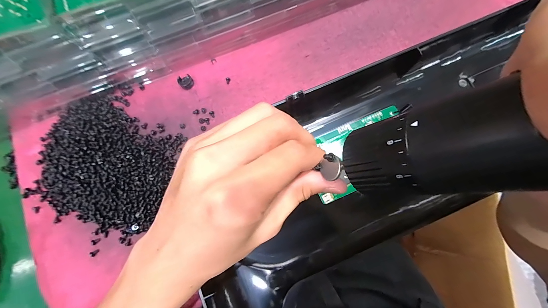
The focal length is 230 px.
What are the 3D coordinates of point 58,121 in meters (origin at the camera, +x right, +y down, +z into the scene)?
(-0.220, -0.034, 0.236)

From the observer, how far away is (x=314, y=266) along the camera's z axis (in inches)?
8.33

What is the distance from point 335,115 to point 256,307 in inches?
7.47

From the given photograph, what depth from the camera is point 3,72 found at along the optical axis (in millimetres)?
187

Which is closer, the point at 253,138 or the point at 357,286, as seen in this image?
the point at 253,138

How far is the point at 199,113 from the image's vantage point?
241 millimetres

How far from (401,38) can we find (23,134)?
1.365 ft

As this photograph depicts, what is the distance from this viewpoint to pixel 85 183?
0.208 meters

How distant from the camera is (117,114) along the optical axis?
0.237 meters

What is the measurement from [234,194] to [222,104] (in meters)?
0.161

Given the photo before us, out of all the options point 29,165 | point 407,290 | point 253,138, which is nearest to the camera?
point 253,138

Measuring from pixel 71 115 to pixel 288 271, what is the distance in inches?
10.32

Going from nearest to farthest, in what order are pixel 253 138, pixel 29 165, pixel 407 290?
pixel 253 138 → pixel 29 165 → pixel 407 290

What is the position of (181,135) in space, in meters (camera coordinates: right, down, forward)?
(-0.094, -0.019, 0.236)

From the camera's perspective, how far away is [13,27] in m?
0.185

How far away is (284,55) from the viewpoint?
10.02 inches

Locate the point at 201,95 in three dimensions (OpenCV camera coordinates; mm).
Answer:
(-77, -62, 246)

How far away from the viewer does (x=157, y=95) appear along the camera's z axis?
0.248m

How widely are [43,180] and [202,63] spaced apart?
191 mm

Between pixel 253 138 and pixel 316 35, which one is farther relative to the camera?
pixel 316 35

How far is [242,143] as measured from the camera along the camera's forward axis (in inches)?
4.61

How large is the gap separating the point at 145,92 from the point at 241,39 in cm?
11.9
